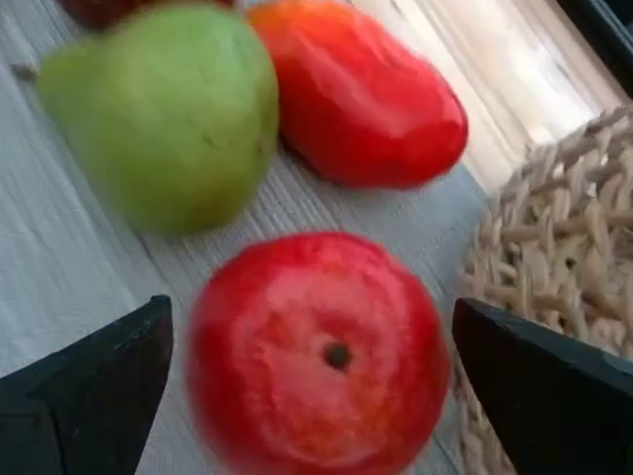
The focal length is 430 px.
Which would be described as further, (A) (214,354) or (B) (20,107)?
(B) (20,107)

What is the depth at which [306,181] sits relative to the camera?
20.3 cm

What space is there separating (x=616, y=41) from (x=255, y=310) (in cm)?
43.3

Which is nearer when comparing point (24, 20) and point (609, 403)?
point (609, 403)

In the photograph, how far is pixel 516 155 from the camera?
28.4 centimetres

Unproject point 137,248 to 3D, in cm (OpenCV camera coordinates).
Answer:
(-6.9, 0.4, 16.0)

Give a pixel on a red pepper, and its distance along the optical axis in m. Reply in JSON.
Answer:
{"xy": [367, 96], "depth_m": 0.170}

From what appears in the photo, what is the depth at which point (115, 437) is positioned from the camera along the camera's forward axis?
71 mm

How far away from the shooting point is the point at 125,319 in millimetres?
87

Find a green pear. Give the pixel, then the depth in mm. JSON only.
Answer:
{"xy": [168, 112], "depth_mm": 114}

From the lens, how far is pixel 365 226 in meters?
0.207

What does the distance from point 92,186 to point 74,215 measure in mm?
14

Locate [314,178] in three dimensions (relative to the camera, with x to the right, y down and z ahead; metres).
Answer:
(-0.001, -0.028, 0.205)

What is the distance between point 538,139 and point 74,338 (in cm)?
30.2

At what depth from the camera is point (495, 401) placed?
0.310ft

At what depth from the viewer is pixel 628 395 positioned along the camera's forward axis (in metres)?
0.065

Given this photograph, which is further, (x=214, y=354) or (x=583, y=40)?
(x=583, y=40)

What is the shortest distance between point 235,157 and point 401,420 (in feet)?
0.279

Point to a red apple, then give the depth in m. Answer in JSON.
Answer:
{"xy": [319, 350], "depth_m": 0.099}

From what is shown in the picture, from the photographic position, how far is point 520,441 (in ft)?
0.286
